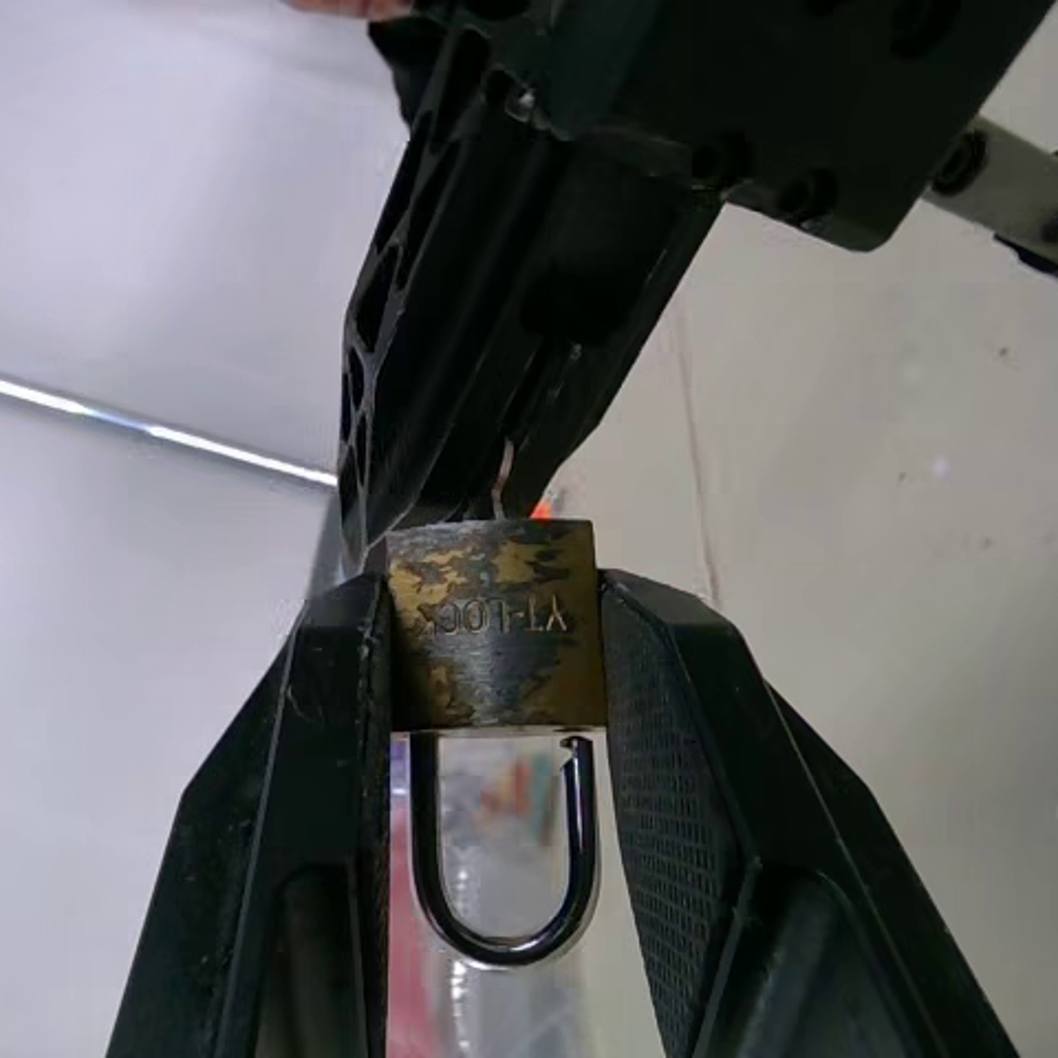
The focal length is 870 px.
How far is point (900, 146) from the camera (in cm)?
7.9
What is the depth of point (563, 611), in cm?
9.5
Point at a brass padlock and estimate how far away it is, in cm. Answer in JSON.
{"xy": [492, 627], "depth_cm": 9.5}
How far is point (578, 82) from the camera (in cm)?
7.4
